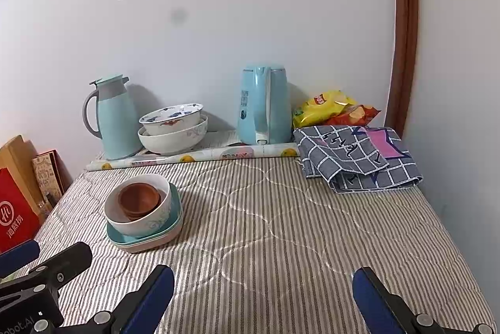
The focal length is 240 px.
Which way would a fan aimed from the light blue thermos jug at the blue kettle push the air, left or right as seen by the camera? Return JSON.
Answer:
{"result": "right"}
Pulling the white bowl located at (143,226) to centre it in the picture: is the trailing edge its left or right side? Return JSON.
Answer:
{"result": "left"}
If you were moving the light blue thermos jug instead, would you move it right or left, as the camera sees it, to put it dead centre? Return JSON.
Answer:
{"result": "right"}
